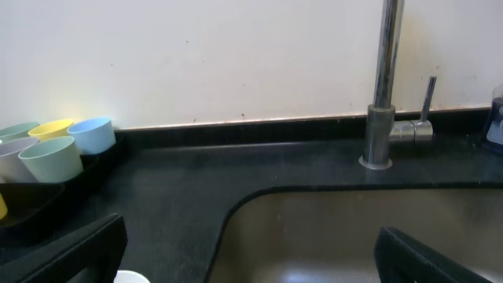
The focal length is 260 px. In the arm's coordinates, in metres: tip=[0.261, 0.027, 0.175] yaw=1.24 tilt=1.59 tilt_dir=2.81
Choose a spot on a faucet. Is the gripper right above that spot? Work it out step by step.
Faucet: at (387, 130)
Going straight down, the gripper lands: below the picture
Offset right in the picture ~ 0.177 m
Offset up in the picture ~ 0.264 m
Picture right, in the arm's axes = (cos(yaw), sin(yaw)) = (cos(1.24), sin(1.24)) = (0.325, 0.946)
Picture up, in the arm's axes = (-sin(yaw), cos(yaw)) = (-0.946, 0.325)
Move = offset right * picture right + offset up * picture up = 0.177 * (0.325, 0.946) + 0.264 * (-0.946, 0.325) = (-0.192, 0.253) m
Goal = tip + move = (0.261, 0.027) + (-0.192, 0.253) = (0.069, 0.280) m
Length of the move = sqrt((-0.192)**2 + 0.253**2) = 0.318 m
Lined up (within 0.02 m)? 0.318 >= 0.02, so no
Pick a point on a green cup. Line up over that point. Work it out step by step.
Green cup: at (49, 158)
Going straight down, the gripper lands: below the picture
Offset right in the picture ~ -0.320 m
Offset up in the picture ~ 0.251 m
Picture right, in the arm's axes = (cos(yaw), sin(yaw)) = (cos(1.24), sin(1.24)) = (0.325, 0.946)
Picture up, in the arm's axes = (-sin(yaw), cos(yaw)) = (-0.946, 0.325)
Move = offset right * picture right + offset up * picture up = -0.320 * (0.325, 0.946) + 0.251 * (-0.946, 0.325) = (-0.341, -0.221) m
Goal = tip + move = (0.261, 0.027) + (-0.341, -0.221) = (-0.080, -0.194) m
Length of the move = sqrt((-0.341)**2 + (-0.221)**2) = 0.406 m
Lined up to begin with (within 0.02 m)? 0.406 >= 0.02, so no
